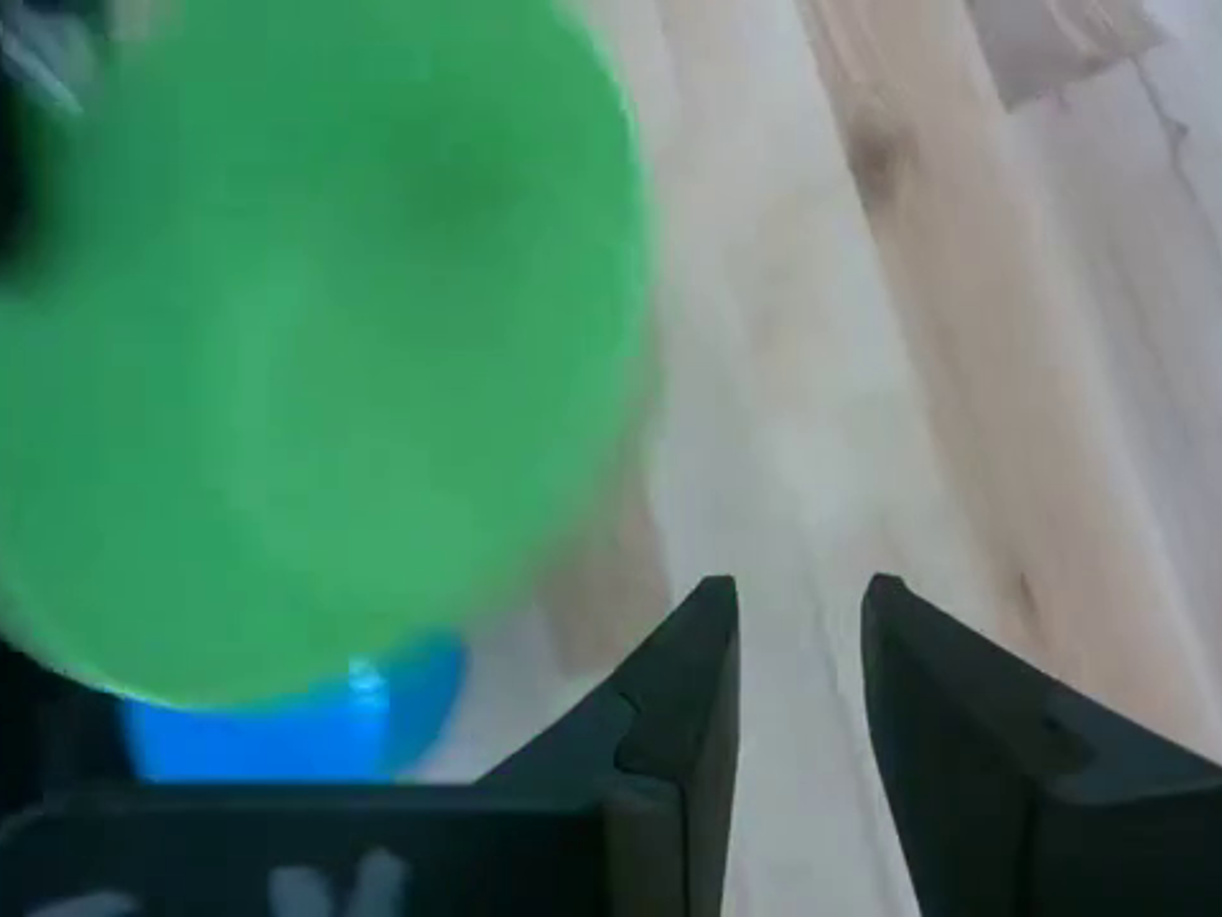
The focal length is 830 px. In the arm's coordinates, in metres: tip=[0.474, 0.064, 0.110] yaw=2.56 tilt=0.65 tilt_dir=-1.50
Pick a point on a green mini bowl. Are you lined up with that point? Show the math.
Green mini bowl: at (294, 396)
Going straight down, the gripper lands at: (950, 593)
Error right in the image ≈ -0.089 m
Error up in the image ≈ 0.034 m
Image right, in the arm's axes = (cos(yaw), sin(yaw)) = (cos(2.56), sin(2.56)) = (-0.836, 0.549)
Image up, in the arm's axes = (-sin(yaw), cos(yaw)) = (-0.549, -0.836)
Move = error right * image right + error up * image up = -0.089 * (-0.836, 0.549) + 0.034 * (-0.549, -0.836) = (0.056, -0.077) m
New position = tip + move = (0.474, 0.064) + (0.056, -0.077) = (0.530, -0.013) m
Length of the move = sqrt(0.056^2 + (-0.077)^2) = 0.095 m
Lined up (within 0.02 m)? 0.095 >= 0.02, so no
